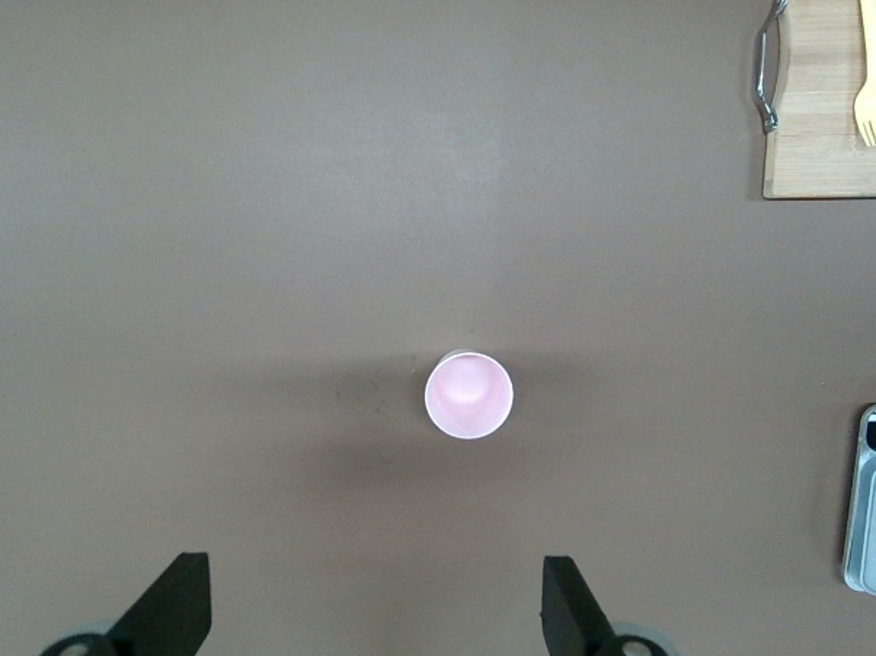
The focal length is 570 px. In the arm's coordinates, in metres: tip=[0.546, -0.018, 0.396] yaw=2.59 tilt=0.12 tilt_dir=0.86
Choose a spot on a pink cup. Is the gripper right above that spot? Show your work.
Pink cup: at (470, 389)
Spot straight below the gripper: (412, 334)
Gap right in the picture ≈ 0.057 m
Gap up in the picture ≈ -0.055 m
Picture right, in the arm's axes = (cos(yaw), sin(yaw)) = (cos(2.59), sin(2.59)) = (-0.852, 0.524)
Picture up, in the arm's axes = (-sin(yaw), cos(yaw)) = (-0.524, -0.852)
Move = gap right × picture right + gap up × picture up = 0.057 × (-0.852, 0.524) + (-0.055) × (-0.524, -0.852) = (-0.020, 0.077) m
Target = tip + move = (0.546, -0.018) + (-0.020, 0.077) = (0.526, 0.059) m
Length of the move = √((-0.020)² + 0.077²) = 0.080 m
Lined up (within 0.02 m)? 0.080 ≥ 0.02, so no
